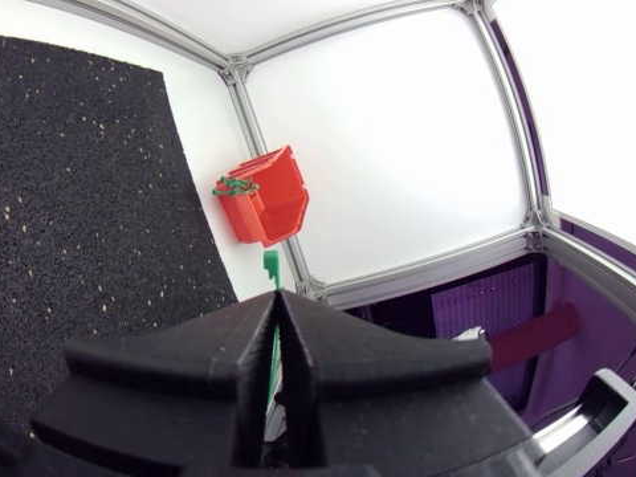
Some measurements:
Q: Along the viewing direction, how far away is pixel <429, 207>? Use centimetres.
A: around 80.3 cm
Q: Where along the depth axis is pixel <363, 211>, counting from the camera? Use centimetres.
A: around 83.0 cm
Q: Camera-to-pixel <475, 72> range? Use centimetres.
A: around 67.2 cm
